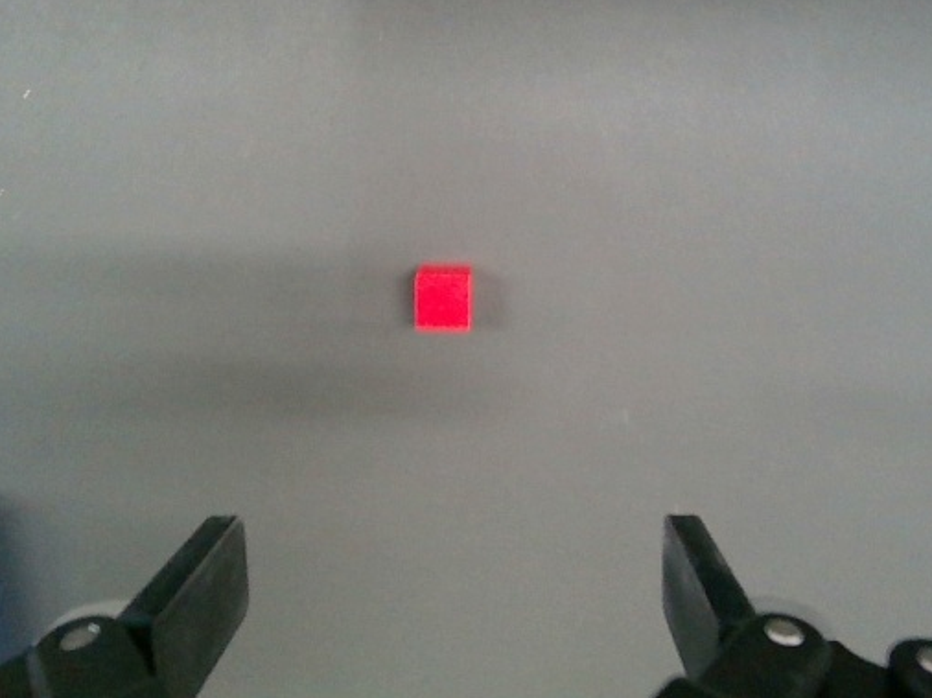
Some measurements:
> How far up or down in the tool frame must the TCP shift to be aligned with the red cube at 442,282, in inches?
1.1 up
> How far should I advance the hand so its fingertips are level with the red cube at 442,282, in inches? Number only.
12.3
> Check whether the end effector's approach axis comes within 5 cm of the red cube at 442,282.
yep
